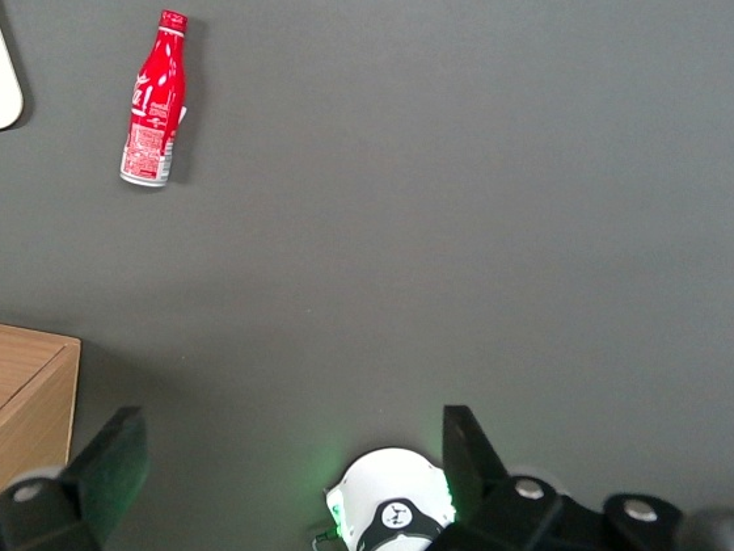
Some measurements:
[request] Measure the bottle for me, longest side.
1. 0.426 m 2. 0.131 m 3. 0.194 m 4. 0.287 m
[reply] 3
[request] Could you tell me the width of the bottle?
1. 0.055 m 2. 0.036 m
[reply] 1
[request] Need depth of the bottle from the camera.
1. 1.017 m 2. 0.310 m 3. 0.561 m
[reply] 3
